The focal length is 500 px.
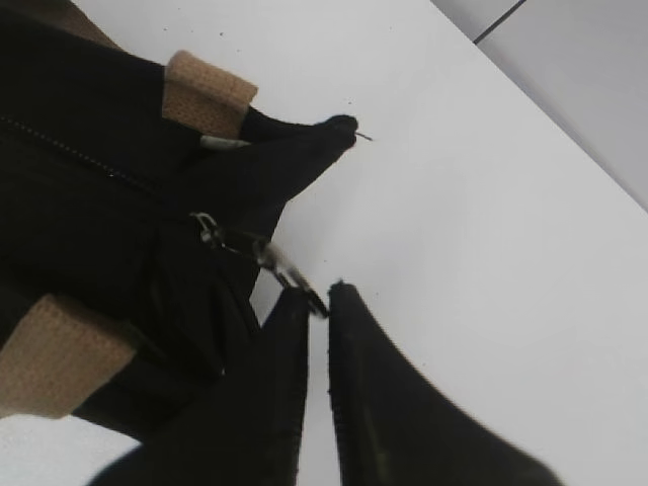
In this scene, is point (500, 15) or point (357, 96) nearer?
point (357, 96)

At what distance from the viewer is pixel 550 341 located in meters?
0.38

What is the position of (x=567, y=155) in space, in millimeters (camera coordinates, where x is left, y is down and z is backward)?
(-198, -57, -411)

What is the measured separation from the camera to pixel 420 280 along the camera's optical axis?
0.35m

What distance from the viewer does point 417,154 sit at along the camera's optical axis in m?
0.37

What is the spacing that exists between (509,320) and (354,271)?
12.6cm

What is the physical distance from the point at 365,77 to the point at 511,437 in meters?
0.28

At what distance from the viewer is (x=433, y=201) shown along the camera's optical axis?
36.8 cm

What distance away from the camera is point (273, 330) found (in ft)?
0.31

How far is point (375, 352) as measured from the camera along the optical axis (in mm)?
87

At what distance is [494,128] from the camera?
1.295 feet

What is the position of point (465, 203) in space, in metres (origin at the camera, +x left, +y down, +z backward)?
(-0.105, -0.016, -0.375)

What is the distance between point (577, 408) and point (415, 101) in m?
0.26

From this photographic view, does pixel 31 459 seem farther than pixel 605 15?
No

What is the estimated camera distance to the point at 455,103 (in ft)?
1.27

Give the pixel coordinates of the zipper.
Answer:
(69, 150)

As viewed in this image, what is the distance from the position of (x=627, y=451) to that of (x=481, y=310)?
159 mm
